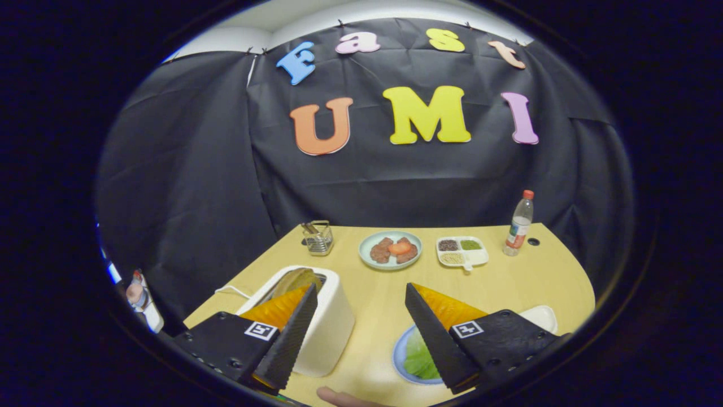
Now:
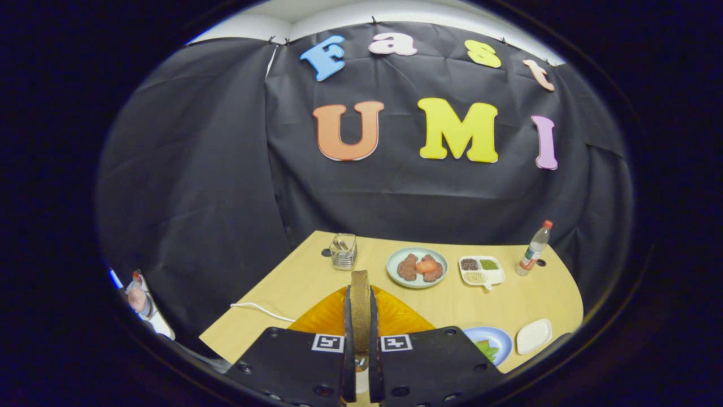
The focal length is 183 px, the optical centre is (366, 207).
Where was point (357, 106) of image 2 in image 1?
[328, 104]
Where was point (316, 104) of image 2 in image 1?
[292, 106]
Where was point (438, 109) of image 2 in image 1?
[402, 97]
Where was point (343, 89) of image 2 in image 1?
[315, 89]
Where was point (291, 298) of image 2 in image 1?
[268, 281]
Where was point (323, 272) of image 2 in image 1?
[300, 259]
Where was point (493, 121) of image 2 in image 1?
[461, 101]
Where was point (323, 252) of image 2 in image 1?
[303, 241]
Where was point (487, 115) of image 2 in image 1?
[453, 96]
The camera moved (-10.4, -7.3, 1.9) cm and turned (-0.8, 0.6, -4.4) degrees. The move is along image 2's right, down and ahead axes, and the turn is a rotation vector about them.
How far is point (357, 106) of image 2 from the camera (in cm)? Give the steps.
Match in image 1: (328, 104)
Lens distortion: too large to triangulate
Depth by eye ≈ 68.9 cm
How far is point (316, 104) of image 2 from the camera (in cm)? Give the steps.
Match in image 1: (292, 106)
Lens distortion: too large to triangulate
Depth by eye ≈ 71.9 cm
